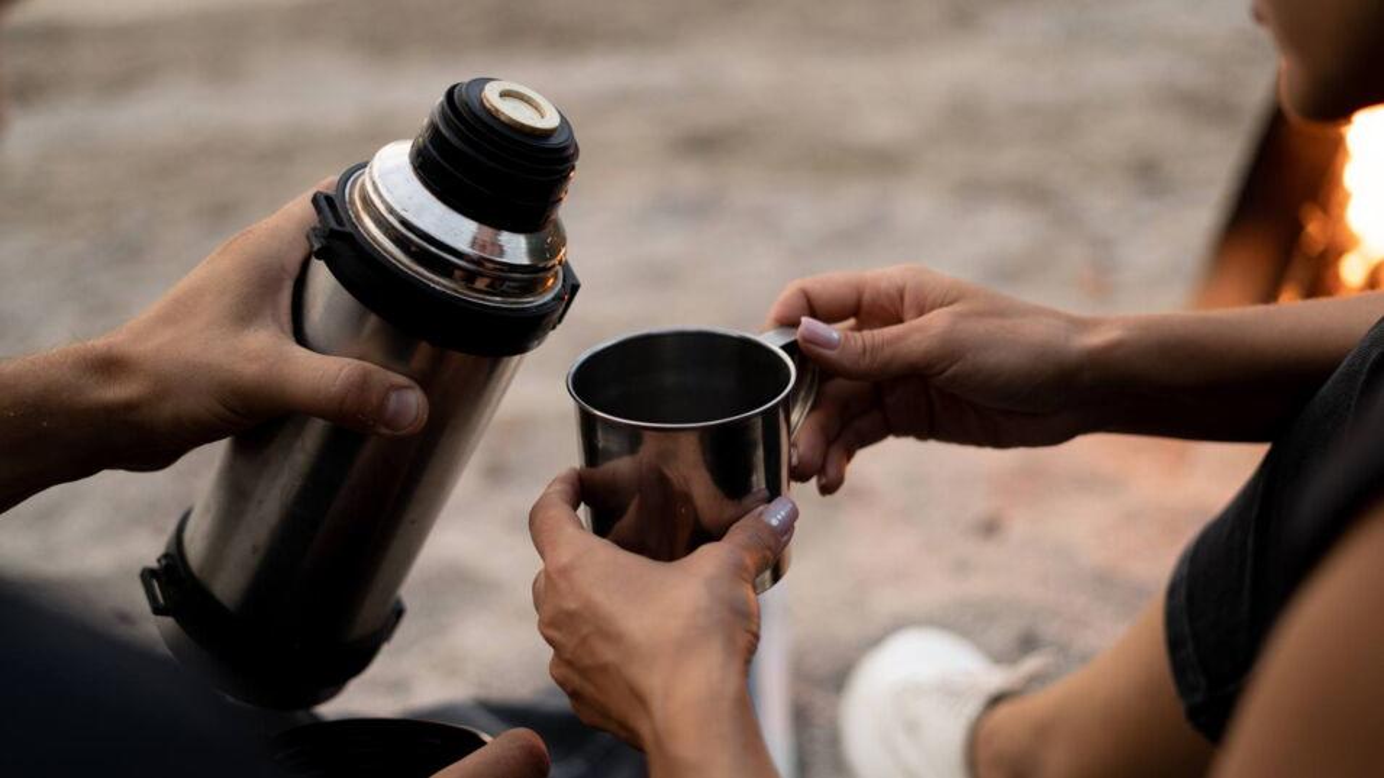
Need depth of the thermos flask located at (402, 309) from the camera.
723 millimeters

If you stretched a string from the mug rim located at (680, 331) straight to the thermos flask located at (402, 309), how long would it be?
113 millimeters

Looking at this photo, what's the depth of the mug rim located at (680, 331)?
776 millimeters

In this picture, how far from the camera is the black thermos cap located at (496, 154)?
698 millimeters

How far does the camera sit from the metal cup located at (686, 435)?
704 millimeters

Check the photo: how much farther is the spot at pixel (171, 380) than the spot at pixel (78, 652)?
181 millimeters

